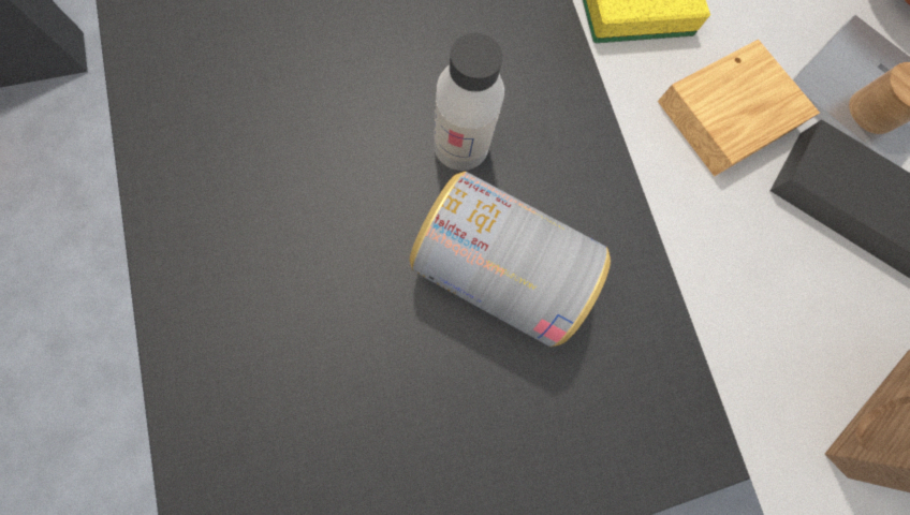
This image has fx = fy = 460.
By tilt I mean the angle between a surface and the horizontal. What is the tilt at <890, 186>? Approximately 0 degrees
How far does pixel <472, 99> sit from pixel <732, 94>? Approximately 23.0 cm
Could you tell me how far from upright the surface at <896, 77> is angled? Approximately 88 degrees
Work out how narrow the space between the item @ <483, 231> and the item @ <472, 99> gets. Approximately 2.3 cm
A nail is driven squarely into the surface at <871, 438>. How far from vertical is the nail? Approximately 90 degrees
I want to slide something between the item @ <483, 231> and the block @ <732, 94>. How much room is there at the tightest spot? Approximately 13.7 cm
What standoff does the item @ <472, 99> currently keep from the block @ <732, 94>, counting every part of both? Approximately 15.0 cm
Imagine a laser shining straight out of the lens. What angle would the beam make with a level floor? Approximately 75 degrees
